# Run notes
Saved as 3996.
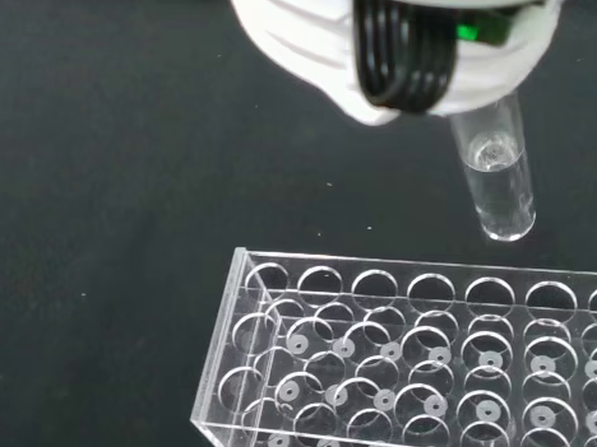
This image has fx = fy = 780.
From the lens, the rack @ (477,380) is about 370 mm away.
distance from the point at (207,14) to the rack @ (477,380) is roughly 324 mm
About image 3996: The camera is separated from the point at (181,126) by 499 mm.
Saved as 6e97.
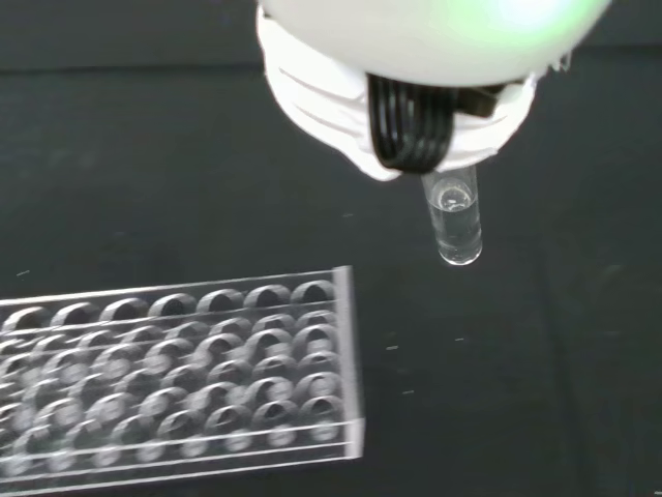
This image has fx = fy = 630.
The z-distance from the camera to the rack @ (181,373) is 374 mm.
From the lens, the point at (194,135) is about 470 mm away.
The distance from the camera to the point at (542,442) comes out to 354 mm.
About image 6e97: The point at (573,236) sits 422 mm from the camera.
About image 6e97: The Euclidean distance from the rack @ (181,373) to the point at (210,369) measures 17 mm.
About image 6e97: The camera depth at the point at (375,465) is 348 mm.
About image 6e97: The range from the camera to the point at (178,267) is 413 mm.
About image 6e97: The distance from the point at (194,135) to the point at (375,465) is 269 mm.
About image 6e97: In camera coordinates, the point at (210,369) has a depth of 375 mm.
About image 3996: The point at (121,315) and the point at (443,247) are 179 mm apart.
